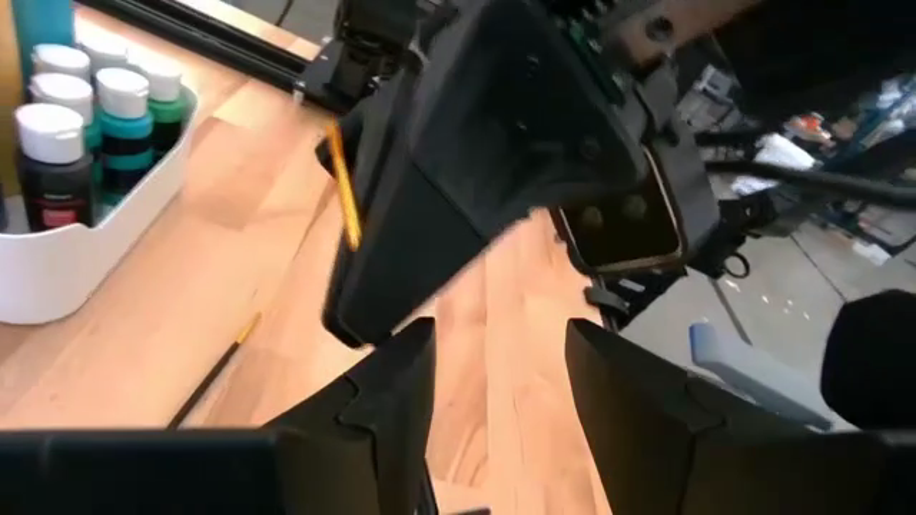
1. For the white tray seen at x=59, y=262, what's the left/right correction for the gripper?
Lining my fingers up with the white tray seen at x=59, y=262 takes a sideways move of 230 mm left.
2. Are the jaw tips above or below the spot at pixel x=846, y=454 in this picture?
In the picture, the jaw tips are above the spot at pixel x=846, y=454.
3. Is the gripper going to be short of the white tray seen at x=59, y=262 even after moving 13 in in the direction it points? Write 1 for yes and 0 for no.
0
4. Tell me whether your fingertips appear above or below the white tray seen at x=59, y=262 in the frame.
The fingertips appear below the white tray seen at x=59, y=262 in the frame.
